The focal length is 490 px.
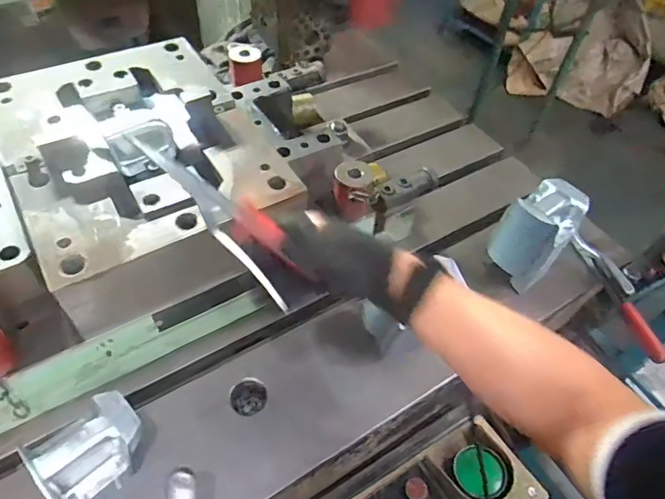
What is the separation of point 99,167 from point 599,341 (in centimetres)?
94.7

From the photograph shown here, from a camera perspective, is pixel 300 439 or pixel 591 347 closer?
pixel 300 439

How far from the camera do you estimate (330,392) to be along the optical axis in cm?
62.7

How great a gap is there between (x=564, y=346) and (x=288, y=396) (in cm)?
34.5

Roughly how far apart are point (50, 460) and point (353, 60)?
36.15 inches

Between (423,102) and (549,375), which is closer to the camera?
(549,375)

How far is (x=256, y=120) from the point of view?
685mm

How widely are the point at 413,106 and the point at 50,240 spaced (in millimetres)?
845

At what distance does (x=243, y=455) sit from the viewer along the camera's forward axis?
0.58 metres

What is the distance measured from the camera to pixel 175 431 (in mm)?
568

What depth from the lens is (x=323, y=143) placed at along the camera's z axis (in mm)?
666

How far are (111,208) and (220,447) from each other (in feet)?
0.98

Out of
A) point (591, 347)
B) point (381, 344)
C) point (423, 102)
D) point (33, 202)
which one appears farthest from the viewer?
point (423, 102)

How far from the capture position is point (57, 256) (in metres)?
0.47

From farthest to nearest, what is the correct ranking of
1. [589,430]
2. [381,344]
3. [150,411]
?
1. [381,344]
2. [150,411]
3. [589,430]

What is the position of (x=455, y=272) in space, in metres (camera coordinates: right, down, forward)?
(0.157, 0.030, 0.616)

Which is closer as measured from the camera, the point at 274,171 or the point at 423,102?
the point at 274,171

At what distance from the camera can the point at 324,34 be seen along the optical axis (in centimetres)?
58.0

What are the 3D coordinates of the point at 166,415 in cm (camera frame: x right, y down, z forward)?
(-19.1, 19.2, 57.1)

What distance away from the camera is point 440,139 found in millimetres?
889

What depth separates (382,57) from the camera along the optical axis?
107.8 cm

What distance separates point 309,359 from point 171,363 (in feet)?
0.57

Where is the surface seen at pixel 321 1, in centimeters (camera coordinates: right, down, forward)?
(-1.1, -27.5, 54.6)
